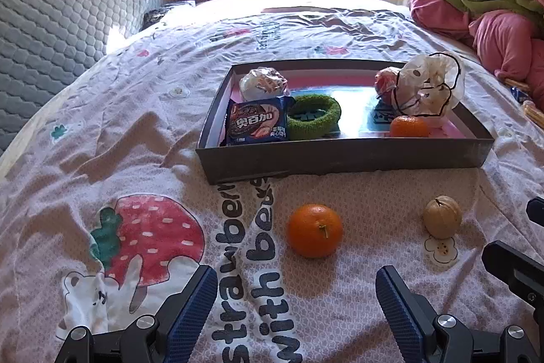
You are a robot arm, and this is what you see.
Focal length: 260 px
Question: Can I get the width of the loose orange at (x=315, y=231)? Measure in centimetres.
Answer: 4.0 centimetres

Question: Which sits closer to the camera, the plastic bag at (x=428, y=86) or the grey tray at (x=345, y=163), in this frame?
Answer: the grey tray

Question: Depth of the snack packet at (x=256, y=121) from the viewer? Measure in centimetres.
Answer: 22.6 centimetres

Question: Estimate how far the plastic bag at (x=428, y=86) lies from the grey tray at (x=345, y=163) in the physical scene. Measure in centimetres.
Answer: 15.9 centimetres

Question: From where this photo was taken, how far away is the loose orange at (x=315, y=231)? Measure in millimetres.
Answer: 169 millimetres

